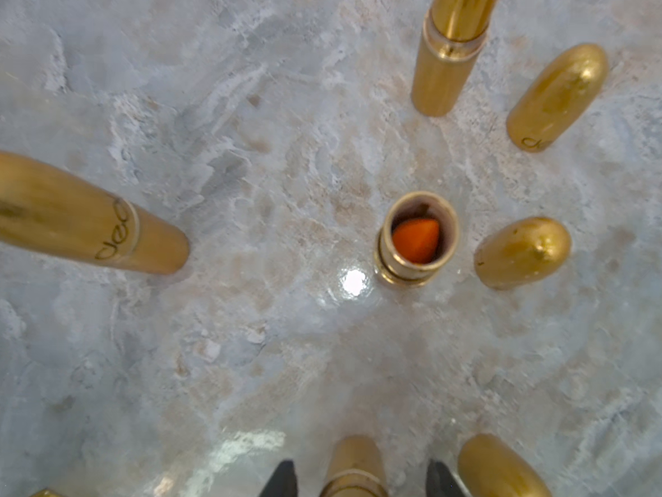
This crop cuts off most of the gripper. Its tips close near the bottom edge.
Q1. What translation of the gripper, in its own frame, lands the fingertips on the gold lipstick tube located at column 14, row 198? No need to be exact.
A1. left: 0.07m; up: 0.07m; forward: 0.01m

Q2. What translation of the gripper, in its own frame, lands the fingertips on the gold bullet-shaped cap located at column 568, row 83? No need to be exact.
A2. right: 0.06m; up: 0.08m; forward: 0.06m

